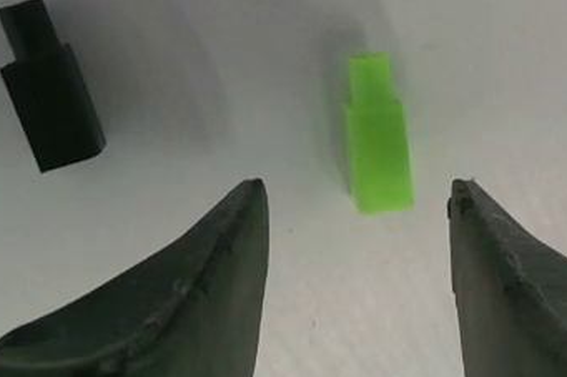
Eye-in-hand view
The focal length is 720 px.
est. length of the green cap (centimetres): 3.4
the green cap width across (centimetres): 1.2
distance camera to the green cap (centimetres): 15.4
